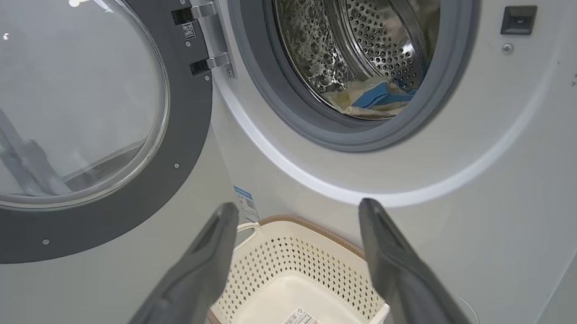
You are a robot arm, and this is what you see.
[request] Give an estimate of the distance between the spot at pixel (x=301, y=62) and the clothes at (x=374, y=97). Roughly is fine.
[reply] approx. 152 millimetres
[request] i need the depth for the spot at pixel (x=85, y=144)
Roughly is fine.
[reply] approx. 422 millimetres
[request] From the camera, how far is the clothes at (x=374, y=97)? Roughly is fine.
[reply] approx. 525 millimetres
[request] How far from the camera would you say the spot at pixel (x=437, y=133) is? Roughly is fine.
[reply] approx. 323 millimetres
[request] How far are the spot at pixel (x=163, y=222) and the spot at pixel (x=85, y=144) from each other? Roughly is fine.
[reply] approx. 480 millimetres
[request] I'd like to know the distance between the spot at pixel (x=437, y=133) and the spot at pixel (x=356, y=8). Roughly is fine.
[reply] approx. 419 millimetres
